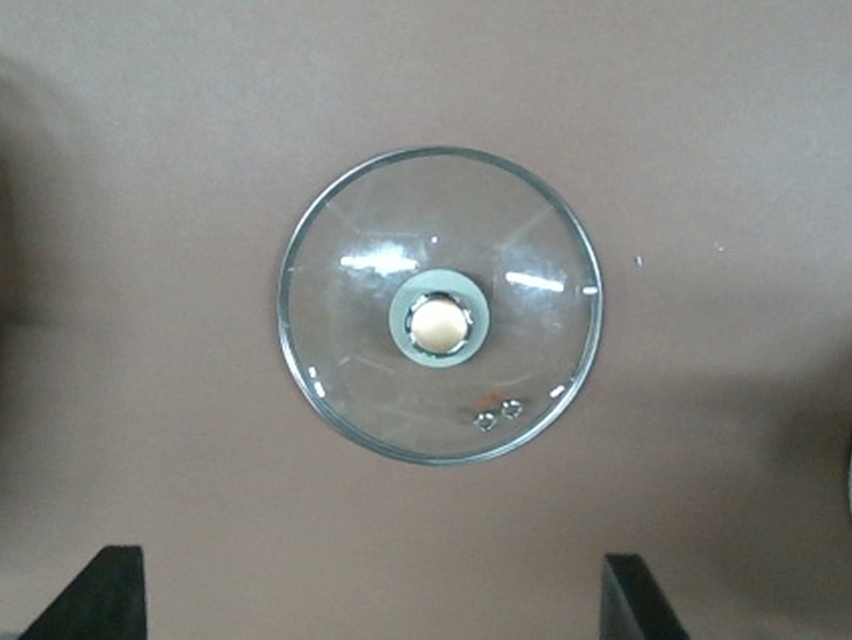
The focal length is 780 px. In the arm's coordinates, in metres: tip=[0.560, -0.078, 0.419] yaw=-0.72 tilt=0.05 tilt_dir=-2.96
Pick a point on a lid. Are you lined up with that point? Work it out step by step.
Lid: pixel (440, 305)
Going straight down, the gripper lands at: (423, 327)
Gap right in the picture ≈ 0.011 m
Gap up in the picture ≈ 0.015 m
Picture right, in the arm's axes = (cos(yaw), sin(yaw)) = (cos(-0.72), sin(-0.72)) = (0.752, -0.659)
Picture up, in the arm's axes = (-sin(yaw), cos(yaw)) = (0.659, 0.752)
Move = gap right · picture right + gap up · picture up = 0.011 · (0.752, -0.659) + 0.015 · (0.659, 0.752) = (0.018, 0.004) m
Goal = tip + move = (0.560, -0.078) + (0.018, 0.004) = (0.578, -0.074) m
Distance to move = √(0.018² + 0.004²) = 0.018 m
Lined up (within 0.02 m)? 0.018 < 0.02, so yes
